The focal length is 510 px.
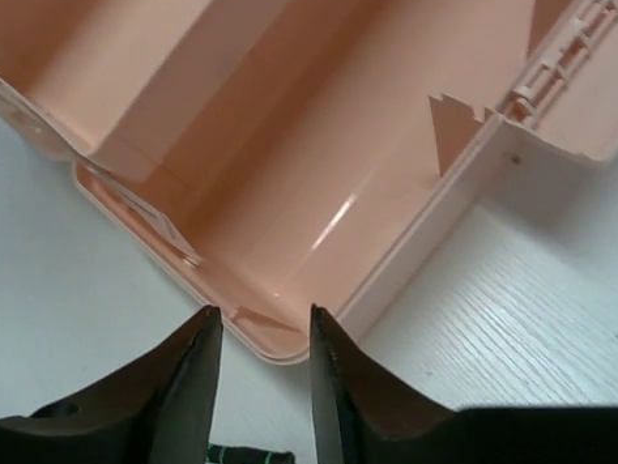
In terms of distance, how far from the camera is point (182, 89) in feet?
0.908

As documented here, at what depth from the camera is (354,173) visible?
0.390 metres

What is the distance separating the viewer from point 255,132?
1.407ft

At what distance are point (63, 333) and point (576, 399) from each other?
0.390 metres

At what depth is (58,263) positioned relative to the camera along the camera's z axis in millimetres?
457

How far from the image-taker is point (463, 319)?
33.1 centimetres

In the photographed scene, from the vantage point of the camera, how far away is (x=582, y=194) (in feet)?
1.103

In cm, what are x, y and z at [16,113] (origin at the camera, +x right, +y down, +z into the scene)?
(-21.5, -8.7, 37.0)

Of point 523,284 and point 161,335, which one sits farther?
point 161,335

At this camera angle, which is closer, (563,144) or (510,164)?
(563,144)

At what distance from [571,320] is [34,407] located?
1.353ft

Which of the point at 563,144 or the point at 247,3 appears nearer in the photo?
the point at 563,144

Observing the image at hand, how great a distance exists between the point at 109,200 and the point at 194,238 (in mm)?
90

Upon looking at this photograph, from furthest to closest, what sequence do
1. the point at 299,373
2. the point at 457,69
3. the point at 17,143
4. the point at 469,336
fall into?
the point at 17,143 > the point at 457,69 > the point at 299,373 > the point at 469,336

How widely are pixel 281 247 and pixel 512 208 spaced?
16.4cm

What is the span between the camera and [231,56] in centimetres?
29.1

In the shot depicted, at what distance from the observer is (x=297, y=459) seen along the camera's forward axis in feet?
1.084

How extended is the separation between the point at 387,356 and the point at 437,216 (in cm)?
11.1

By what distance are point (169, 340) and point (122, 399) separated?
3.2 cm

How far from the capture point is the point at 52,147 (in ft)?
1.159

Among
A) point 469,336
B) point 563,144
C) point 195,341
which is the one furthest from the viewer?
point 469,336

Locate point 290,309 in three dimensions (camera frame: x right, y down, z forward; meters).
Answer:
(-0.013, 0.056, 0.365)

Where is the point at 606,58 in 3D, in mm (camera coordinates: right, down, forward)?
(148, -86, 263)
